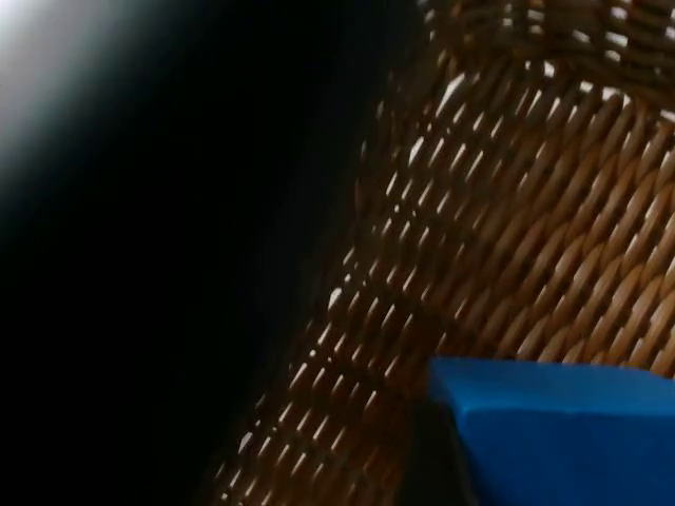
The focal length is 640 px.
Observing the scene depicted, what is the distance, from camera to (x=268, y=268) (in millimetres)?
263

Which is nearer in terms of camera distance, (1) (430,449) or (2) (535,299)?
(1) (430,449)

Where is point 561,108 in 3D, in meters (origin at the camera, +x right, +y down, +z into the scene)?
(0.090, -0.065, 0.258)

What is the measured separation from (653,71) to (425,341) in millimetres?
132

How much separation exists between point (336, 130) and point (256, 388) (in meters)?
0.113

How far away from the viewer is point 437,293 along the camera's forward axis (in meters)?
0.248

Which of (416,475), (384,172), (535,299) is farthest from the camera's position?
(384,172)

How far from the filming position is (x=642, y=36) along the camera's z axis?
0.236 metres

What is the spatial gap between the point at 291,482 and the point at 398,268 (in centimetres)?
9.0

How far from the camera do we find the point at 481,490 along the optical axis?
103 millimetres

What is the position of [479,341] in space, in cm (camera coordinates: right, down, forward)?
(5.4, 2.6, 24.1)

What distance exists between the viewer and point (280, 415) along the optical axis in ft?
0.810

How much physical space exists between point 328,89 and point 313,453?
0.151 m

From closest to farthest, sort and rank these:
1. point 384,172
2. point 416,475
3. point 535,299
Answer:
point 416,475, point 535,299, point 384,172

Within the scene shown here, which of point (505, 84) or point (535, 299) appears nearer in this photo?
point (535, 299)

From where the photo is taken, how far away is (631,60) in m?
0.246

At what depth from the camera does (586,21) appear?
246 mm

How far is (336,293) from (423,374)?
47mm

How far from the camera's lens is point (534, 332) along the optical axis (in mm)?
239

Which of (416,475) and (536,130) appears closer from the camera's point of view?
(416,475)

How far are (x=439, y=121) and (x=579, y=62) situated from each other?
59mm

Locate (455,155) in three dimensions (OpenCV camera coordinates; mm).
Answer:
(48, -47, 262)

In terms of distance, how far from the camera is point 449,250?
25.1 centimetres
